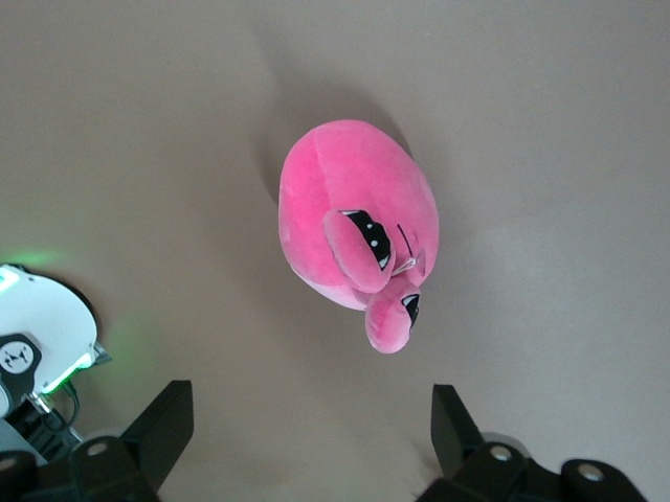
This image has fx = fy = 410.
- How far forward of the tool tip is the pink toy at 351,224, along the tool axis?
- 12.3 cm
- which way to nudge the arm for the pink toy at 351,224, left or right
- right
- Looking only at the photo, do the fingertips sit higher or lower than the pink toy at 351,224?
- lower
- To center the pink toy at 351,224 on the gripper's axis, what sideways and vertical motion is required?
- right by 1.9 cm, up by 7.3 cm
